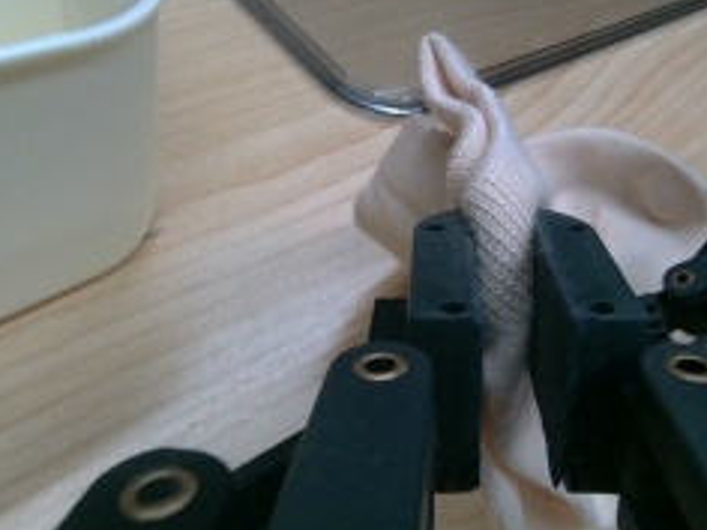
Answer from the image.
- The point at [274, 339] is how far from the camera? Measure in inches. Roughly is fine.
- Approximately 7 inches.
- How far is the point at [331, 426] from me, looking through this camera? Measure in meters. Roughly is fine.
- Approximately 0.06 meters.
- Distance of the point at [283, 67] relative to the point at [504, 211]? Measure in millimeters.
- Approximately 168 millimeters.
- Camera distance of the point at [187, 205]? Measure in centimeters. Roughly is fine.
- Approximately 20 centimeters.
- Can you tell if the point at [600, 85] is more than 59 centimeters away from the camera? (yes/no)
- No.
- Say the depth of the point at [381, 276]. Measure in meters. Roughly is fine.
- Approximately 0.19 meters.
